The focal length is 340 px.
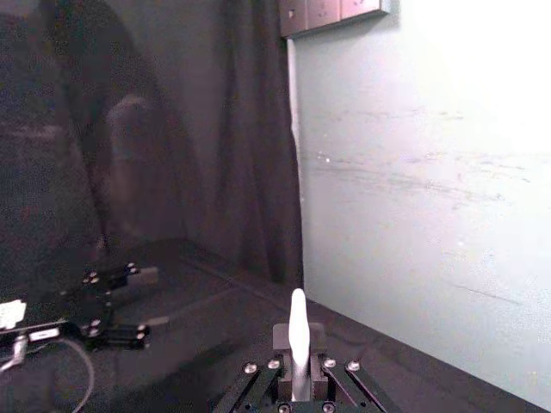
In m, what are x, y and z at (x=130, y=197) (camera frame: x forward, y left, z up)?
(0.804, 0.344, 0.023)

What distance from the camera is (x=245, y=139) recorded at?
0.867m

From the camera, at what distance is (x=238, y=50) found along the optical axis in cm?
81.1

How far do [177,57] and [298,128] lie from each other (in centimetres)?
33.7

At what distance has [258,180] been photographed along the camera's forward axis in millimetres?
904

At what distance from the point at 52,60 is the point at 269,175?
524 mm

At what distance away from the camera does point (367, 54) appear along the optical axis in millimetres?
712

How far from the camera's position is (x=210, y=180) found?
2.867 ft

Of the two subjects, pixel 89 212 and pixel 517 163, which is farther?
pixel 89 212

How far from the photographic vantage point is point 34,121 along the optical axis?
661 millimetres

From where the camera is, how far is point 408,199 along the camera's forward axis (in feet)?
2.358

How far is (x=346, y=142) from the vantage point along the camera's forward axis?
0.798 meters

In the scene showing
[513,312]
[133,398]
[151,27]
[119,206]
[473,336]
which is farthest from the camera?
[119,206]

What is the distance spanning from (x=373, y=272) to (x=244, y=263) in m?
0.350

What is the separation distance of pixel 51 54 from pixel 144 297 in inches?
19.69

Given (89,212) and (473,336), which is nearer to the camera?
(473,336)

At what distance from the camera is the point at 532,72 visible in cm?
52.4

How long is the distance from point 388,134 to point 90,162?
0.647 m

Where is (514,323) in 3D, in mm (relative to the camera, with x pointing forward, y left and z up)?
(623, -444, -216)

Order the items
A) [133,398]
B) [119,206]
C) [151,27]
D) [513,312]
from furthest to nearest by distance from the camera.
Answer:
[119,206] > [151,27] > [513,312] > [133,398]

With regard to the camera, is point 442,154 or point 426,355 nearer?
point 426,355

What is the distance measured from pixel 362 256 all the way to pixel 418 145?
0.303 metres

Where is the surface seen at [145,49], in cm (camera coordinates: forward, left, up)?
(73.5, 28.4, 34.5)
